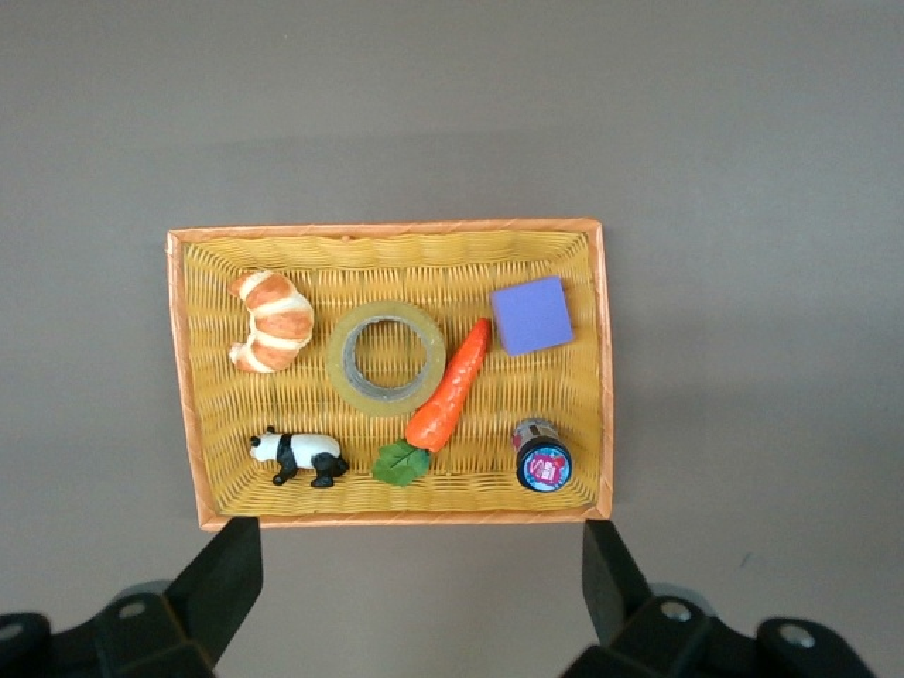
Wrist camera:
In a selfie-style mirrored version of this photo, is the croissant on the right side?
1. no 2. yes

2. yes

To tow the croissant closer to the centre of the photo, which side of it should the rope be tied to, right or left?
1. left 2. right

2. right

